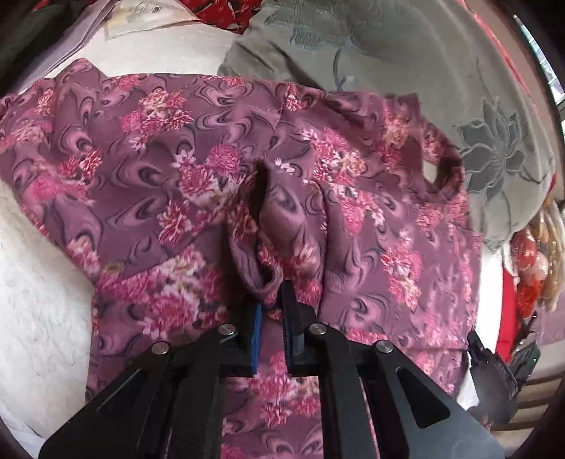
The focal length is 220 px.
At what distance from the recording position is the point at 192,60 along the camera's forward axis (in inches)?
6.27

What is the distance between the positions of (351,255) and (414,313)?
0.085 meters

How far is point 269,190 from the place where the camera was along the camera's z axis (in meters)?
0.103

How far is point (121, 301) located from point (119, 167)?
0.077 metres

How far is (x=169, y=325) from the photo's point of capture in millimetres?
92

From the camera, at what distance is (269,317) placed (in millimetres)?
105

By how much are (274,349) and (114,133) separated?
166 mm

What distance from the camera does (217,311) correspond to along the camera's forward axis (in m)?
0.101

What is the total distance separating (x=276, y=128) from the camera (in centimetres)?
13.9

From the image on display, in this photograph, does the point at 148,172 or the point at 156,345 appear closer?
the point at 156,345

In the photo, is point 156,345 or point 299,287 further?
point 299,287

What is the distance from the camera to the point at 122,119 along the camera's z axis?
10.8 centimetres

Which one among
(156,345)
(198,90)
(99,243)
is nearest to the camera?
(156,345)

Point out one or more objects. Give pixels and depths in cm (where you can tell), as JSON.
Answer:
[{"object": "white bedcover", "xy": [39, 300]}, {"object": "purple floral garment", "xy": [170, 170], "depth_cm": 11.3}, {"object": "grey flower-patterned blanket", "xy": [441, 71]}]

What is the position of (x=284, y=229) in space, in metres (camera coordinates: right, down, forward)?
(0.005, -0.001, 0.102)

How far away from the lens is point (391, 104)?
0.143m

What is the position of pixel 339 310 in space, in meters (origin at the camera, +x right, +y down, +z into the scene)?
(0.037, 0.045, 0.114)

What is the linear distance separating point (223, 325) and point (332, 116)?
6.26 inches
